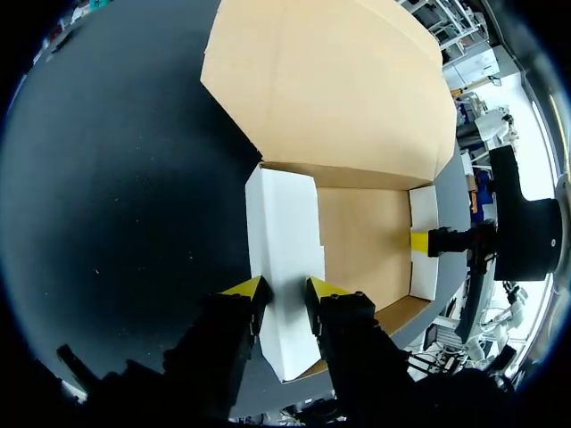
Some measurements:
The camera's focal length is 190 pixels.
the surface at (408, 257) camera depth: 18.7 centimetres
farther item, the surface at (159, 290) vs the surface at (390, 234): the surface at (390, 234)
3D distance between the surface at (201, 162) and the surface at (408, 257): 23.4 centimetres
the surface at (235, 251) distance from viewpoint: 12.3 centimetres
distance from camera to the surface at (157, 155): 10.6 centimetres
